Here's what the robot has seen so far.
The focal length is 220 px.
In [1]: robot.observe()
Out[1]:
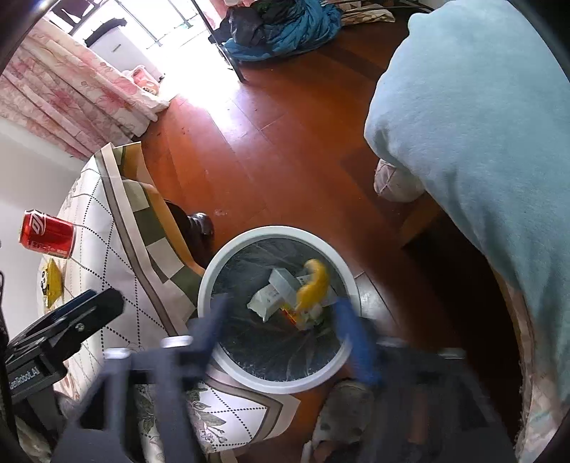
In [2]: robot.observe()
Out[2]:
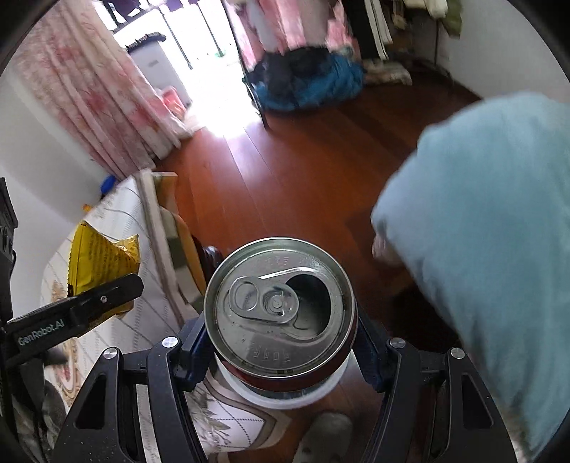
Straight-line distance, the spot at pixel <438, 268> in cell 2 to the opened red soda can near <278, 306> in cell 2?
0.165 m

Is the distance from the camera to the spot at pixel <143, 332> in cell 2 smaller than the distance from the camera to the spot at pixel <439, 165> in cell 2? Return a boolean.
false

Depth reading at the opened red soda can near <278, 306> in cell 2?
0.080 m

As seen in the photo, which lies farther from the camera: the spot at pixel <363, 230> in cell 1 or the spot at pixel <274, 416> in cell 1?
the spot at pixel <363, 230> in cell 1

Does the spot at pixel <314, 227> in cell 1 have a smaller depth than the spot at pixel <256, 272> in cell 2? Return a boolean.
false

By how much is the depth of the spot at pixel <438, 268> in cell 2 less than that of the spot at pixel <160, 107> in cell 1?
0.789 m

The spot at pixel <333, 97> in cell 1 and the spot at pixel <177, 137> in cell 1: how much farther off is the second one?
0.218 m

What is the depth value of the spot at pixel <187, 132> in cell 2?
1.139 m

